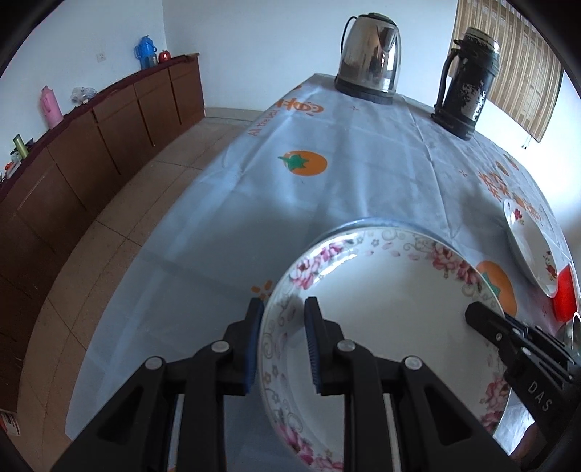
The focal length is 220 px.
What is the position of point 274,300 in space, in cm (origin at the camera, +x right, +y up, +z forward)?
(-0.5, -2.6, 10.9)

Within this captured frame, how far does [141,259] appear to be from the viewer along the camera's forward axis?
16.8 centimetres

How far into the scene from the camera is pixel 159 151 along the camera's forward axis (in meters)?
1.67

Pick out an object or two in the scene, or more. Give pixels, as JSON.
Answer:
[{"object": "steel kettle", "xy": [370, 61]}, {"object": "brown cabinet", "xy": [90, 156]}, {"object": "dark thermos", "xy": [468, 79]}]

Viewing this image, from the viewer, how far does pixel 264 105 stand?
1805mm

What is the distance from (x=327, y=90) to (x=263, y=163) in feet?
1.20

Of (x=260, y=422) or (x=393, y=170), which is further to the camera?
(x=393, y=170)

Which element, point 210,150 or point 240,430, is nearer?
point 240,430

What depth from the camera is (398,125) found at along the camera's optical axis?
347mm

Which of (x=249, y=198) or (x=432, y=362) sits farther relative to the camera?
(x=249, y=198)

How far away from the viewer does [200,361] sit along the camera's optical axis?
0.218 ft

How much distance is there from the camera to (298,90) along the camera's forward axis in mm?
416

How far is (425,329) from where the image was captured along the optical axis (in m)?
0.13

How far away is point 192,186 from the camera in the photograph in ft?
0.72

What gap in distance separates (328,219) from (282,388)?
5.80 inches

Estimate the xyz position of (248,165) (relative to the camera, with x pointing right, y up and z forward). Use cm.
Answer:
(-4.1, 9.5, 23.9)

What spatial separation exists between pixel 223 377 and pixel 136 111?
1956 mm

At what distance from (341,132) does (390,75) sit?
309 millimetres
